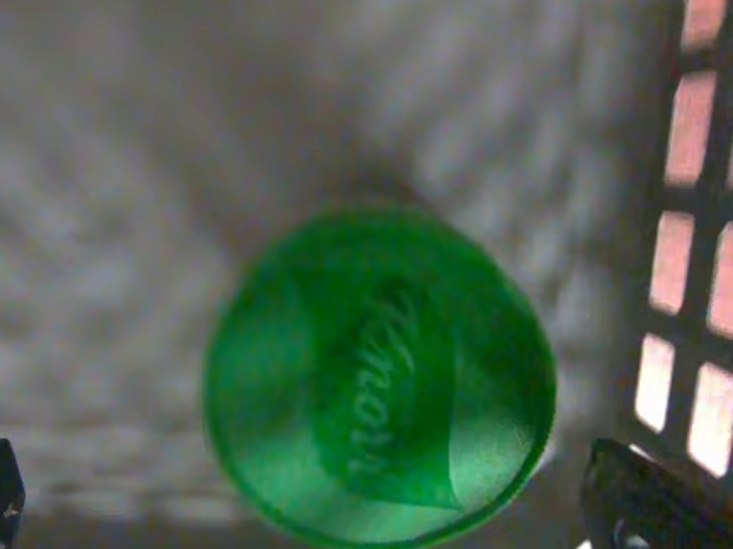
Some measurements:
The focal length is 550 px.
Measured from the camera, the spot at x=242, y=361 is 9.9cm away.
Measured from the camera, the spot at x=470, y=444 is 10.3cm away.
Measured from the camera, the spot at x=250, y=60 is 16.8cm away.
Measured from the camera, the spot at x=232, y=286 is 18.4cm away.
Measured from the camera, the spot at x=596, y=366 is 19.2cm away.
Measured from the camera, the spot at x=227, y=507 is 20.1cm away.
